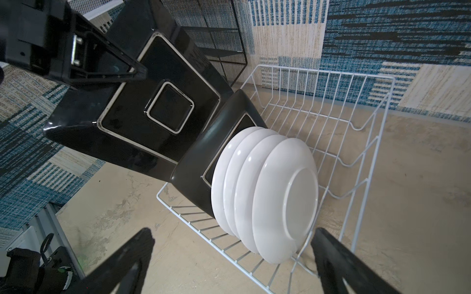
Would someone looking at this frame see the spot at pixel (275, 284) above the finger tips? No.
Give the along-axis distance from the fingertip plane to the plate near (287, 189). It's 12.6 centimeters.
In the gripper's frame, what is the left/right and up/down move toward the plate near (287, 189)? Shift 8.1 centimeters right and 7.5 centimeters down.
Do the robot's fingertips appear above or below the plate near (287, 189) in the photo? In the photo, the robot's fingertips are below the plate near (287, 189).
